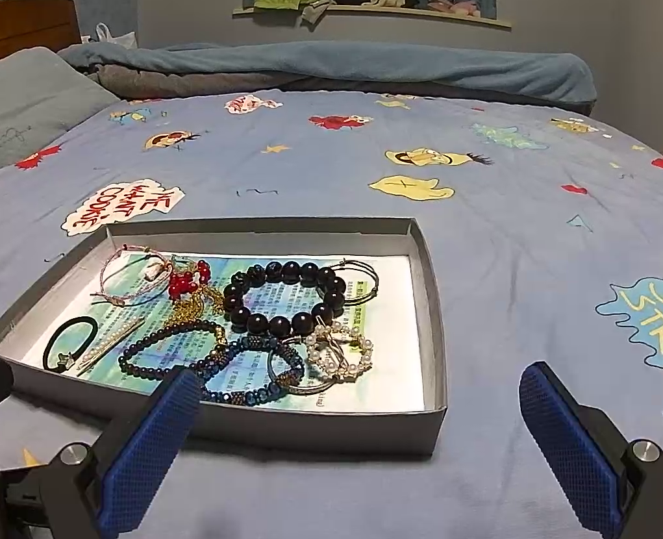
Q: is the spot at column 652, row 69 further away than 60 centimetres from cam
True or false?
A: true
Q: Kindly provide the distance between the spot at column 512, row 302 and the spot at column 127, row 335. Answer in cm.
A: Approximately 27.8 centimetres.
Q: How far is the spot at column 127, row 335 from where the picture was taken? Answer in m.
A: It's 0.257 metres away.
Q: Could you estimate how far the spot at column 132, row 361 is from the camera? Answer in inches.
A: Looks like 9.3 inches.
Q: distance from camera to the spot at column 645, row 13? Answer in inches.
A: Looks like 50.4 inches.
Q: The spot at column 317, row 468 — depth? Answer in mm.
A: Close to 170 millimetres.
